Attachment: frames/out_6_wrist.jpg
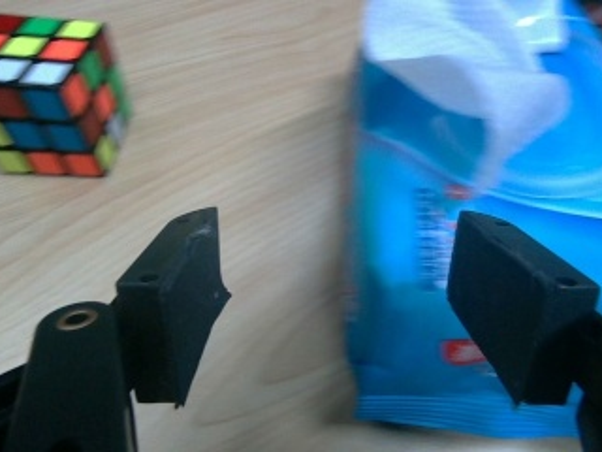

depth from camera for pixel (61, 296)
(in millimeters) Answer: Seen from the camera, pixel (61, 296) lies at a depth of 176 mm.
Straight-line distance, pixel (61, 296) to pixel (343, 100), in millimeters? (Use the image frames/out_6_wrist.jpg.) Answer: In the real scene, pixel (61, 296) and pixel (343, 100) are separated by 196 mm, point to point.
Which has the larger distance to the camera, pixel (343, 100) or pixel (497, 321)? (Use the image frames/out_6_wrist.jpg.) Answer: Measured from the camera, the farther of pixel (343, 100) and pixel (497, 321) is pixel (343, 100).
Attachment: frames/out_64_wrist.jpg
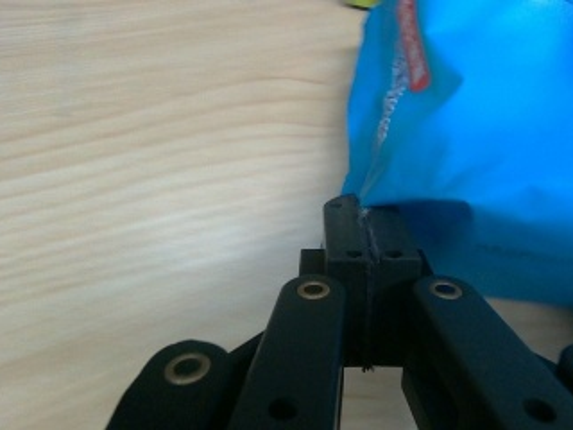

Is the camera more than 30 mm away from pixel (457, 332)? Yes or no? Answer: yes
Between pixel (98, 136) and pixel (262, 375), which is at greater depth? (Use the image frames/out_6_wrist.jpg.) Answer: Between pixel (98, 136) and pixel (262, 375), the object deeper in the scene is pixel (98, 136).
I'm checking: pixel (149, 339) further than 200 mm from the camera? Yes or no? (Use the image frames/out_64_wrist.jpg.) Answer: no
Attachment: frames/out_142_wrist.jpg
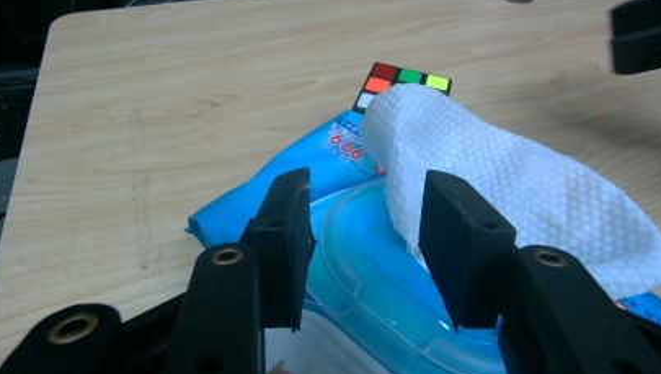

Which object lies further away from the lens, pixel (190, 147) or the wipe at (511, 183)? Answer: Comparing pixel (190, 147) with the wipe at (511, 183), the object at greater depth is pixel (190, 147).
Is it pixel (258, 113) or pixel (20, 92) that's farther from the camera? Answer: From the camera's viewpoint, the farther of pixel (258, 113) and pixel (20, 92) is pixel (20, 92).
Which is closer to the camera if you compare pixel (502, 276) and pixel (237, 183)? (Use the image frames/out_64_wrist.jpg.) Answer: In the depth comparison of pixel (502, 276) and pixel (237, 183), the closer one is pixel (502, 276).
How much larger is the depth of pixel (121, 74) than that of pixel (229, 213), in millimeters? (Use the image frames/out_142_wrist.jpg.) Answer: Seen from the camera, pixel (121, 74) lies further off than pixel (229, 213) by about 167 mm.
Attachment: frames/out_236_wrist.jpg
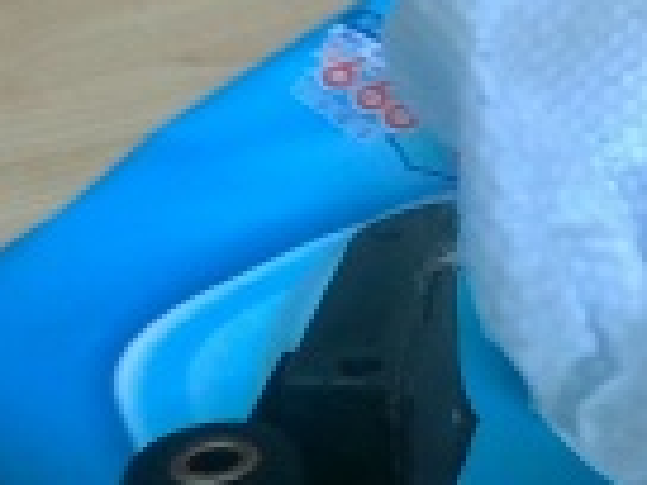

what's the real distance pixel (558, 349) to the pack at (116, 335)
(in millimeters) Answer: The real-world distance between pixel (558, 349) and the pack at (116, 335) is approximately 62 mm.
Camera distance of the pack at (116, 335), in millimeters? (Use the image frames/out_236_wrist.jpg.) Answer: In camera coordinates, the pack at (116, 335) has a depth of 151 mm.
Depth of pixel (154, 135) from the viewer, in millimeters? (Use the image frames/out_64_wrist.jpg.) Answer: The distance from the camera to pixel (154, 135) is 172 mm.
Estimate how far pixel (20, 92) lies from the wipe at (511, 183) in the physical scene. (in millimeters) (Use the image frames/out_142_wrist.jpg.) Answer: The 3D distance between the wipe at (511, 183) and pixel (20, 92) comes to 1493 mm.
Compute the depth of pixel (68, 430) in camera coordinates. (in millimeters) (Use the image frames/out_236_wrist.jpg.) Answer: The depth at pixel (68, 430) is 144 mm.
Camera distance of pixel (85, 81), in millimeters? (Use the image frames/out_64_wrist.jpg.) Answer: Pixel (85, 81) is at a depth of 191 mm.
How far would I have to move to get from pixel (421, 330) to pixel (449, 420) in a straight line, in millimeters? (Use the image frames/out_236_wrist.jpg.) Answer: Taking depth into account, pixel (421, 330) and pixel (449, 420) are 14 mm apart.
